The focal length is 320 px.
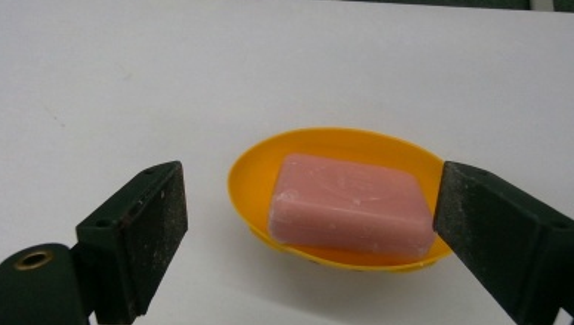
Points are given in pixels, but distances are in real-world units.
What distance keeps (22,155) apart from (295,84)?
24.0 cm

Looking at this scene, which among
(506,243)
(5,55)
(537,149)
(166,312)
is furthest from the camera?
(5,55)

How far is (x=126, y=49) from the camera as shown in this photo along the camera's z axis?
1.038ft

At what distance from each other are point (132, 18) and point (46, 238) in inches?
9.20

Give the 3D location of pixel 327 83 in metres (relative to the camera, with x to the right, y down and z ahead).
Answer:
(0.034, -0.067, 0.272)

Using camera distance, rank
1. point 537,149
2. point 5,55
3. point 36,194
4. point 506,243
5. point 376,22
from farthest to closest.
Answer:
1. point 5,55
2. point 376,22
3. point 36,194
4. point 537,149
5. point 506,243

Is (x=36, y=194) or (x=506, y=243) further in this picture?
(x=36, y=194)

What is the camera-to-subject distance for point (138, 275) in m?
0.07

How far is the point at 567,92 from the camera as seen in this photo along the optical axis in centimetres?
24.7

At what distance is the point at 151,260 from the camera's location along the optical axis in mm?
75

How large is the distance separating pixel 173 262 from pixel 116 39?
24.3 centimetres

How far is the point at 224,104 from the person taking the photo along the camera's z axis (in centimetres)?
27.3

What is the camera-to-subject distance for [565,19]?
0.28 m

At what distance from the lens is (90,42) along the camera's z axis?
12.88 inches

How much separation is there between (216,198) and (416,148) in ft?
0.46

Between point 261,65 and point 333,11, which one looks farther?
point 333,11

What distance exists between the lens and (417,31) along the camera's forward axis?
28.9 cm

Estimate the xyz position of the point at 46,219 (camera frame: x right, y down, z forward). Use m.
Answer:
(-0.183, 0.044, 0.241)

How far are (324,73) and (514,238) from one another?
8.99 inches

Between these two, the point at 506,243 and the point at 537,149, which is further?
the point at 537,149

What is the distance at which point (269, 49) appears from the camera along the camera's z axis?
0.30 meters

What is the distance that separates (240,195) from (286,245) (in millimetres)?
40

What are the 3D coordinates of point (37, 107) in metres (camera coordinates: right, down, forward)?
(-0.231, -0.051, 0.294)
